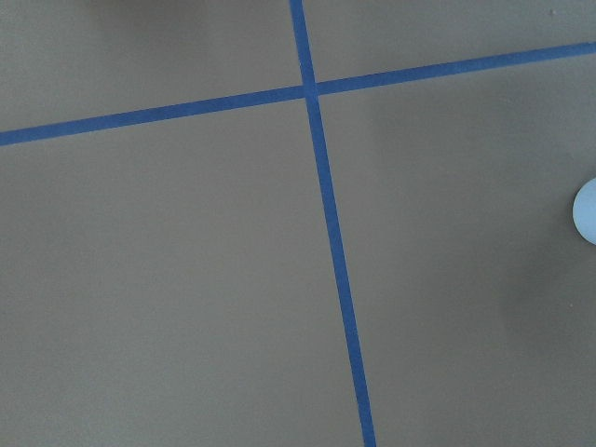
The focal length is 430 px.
The depth of the surface at <565, 155> is 0.35 meters.
The Euclidean distance from the surface at <492, 168> to the surface at <217, 296> measures 0.24 meters.
From the viewpoint of this photo, the surface at <497, 32> is 0.35 meters away.
In camera coordinates, the surface at <492, 168> has a depth of 0.35 meters.
The direct distance between the surface at <166, 292> and the surface at <572, 257> works out to 0.33 meters.
Relative to the camera, the surface at <217, 296> sits at a depth of 0.34 meters.
The surface at <110, 149> appears at a camera distance of 0.33 meters.
Along the camera's viewing axis, the surface at <166, 292> is 0.33 meters out.
